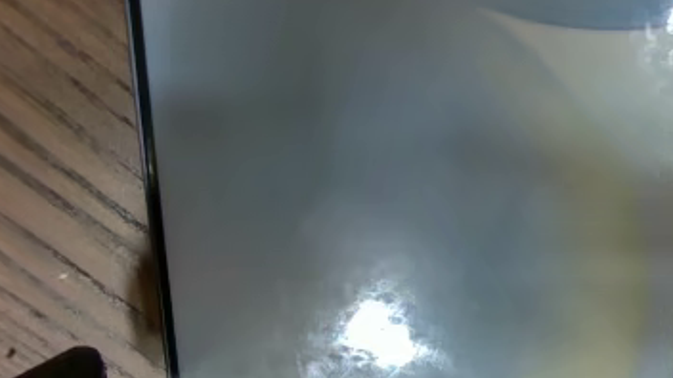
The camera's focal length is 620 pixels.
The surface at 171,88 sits 8 cm from the camera.
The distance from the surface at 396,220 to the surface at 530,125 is 2 cm.
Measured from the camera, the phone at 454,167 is 7 cm away.
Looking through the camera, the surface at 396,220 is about 8 cm away.
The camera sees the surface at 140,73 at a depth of 8 cm.
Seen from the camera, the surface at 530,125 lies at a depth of 7 cm.
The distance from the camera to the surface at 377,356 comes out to 9 cm.
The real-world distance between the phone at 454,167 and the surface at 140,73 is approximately 4 cm.
